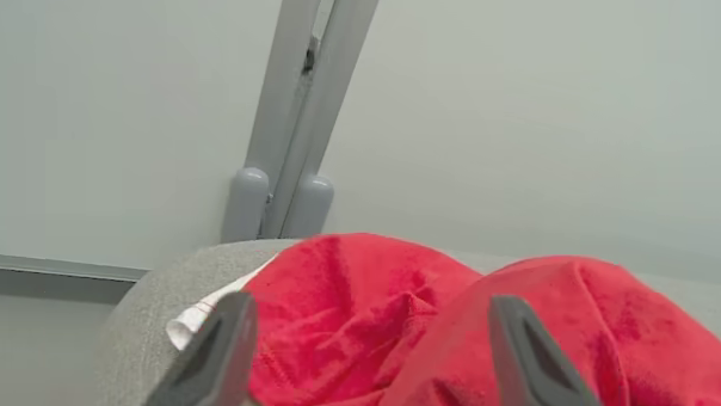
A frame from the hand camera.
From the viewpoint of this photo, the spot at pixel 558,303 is 7.3 inches away.
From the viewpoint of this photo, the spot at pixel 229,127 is 23.9 inches away.
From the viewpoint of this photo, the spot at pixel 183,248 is 26.5 inches away.
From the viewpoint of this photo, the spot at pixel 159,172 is 24.3 inches away.
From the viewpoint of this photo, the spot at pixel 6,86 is 21.2 inches away.
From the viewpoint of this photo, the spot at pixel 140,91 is 22.4 inches away.
